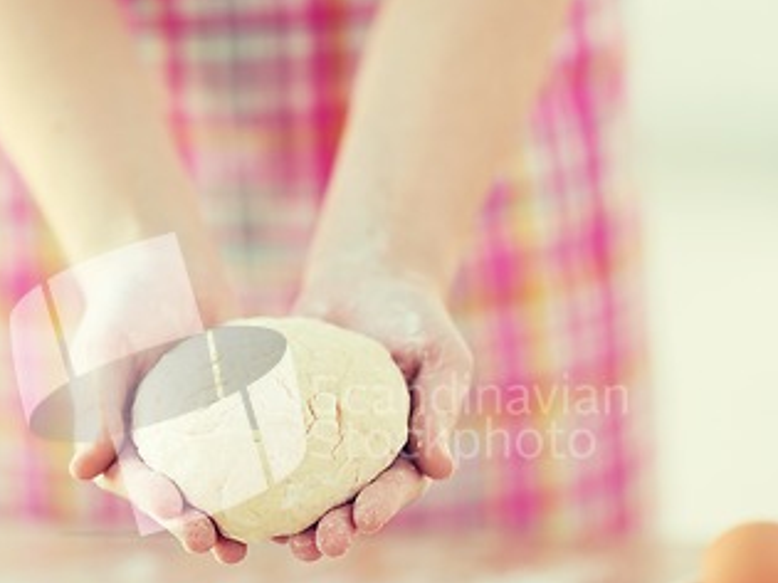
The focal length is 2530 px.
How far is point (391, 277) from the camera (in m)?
1.158
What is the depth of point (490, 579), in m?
1.389
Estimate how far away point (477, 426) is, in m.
1.460
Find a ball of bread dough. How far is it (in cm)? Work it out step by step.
Pixel: (270, 421)
Edges: (132, 436), (408, 406)
Apparent size = sqrt((408 - 132)^2 + (436 - 406)^2) = 278 px
Real size: about 12.0 cm
Depth = focal length * real size / apparent size = 2530 * 12.0 / 278 = 109.2 cm
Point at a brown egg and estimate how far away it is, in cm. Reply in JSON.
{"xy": [766, 569], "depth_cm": 116.8}
